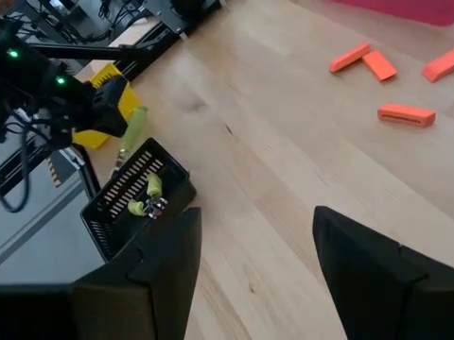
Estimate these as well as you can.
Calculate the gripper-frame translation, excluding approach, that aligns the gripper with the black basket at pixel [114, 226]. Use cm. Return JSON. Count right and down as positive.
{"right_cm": -19.2, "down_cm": 19.4}
